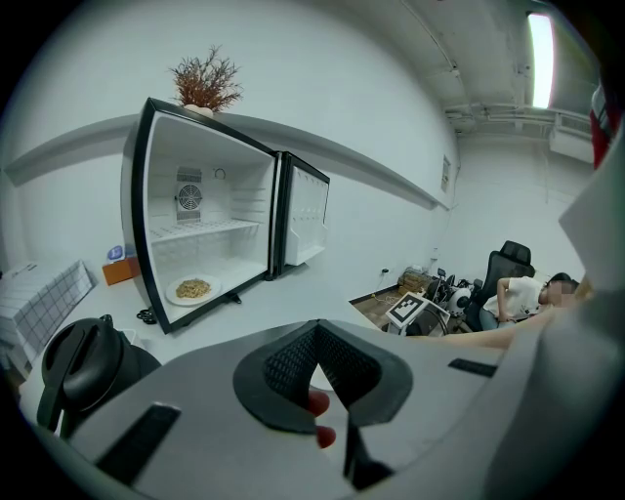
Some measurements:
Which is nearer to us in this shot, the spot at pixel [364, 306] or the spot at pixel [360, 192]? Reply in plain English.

The spot at pixel [360, 192] sits closer.

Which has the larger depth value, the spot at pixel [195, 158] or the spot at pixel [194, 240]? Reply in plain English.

The spot at pixel [194, 240] is deeper.

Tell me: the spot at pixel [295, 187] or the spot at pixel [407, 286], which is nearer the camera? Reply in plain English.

The spot at pixel [295, 187] is nearer.

